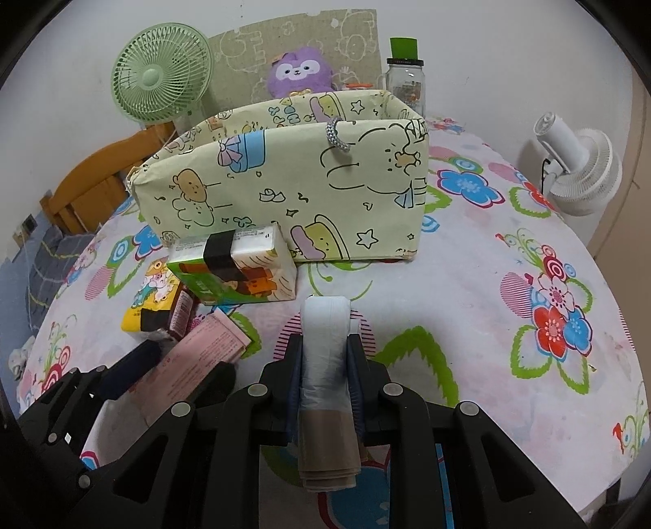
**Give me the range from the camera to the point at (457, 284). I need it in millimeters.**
153 mm or so.

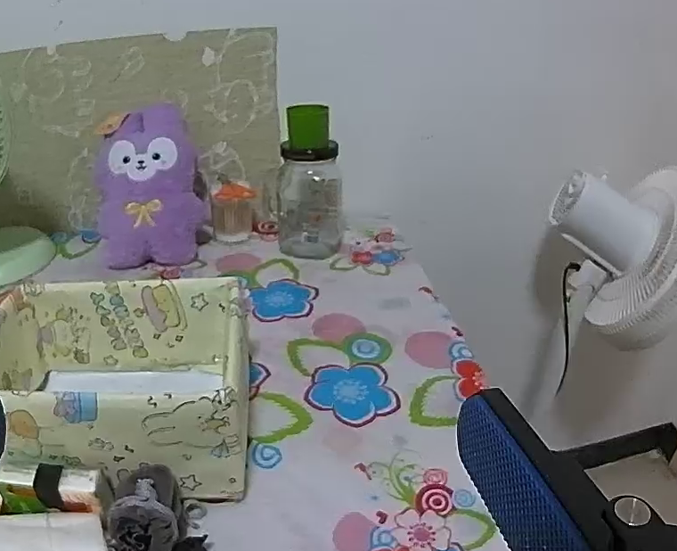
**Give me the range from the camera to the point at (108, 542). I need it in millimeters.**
260 mm or so.

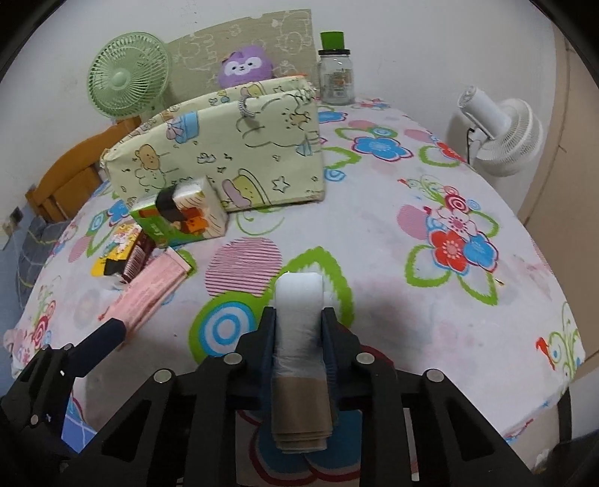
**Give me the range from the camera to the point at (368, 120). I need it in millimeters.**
347 mm or so.

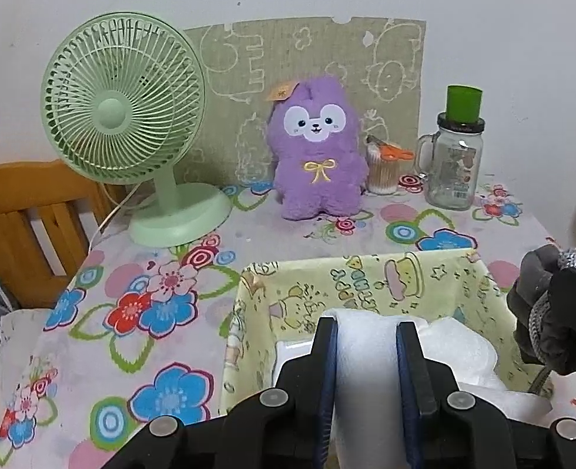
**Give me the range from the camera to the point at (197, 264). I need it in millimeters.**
465 mm or so.

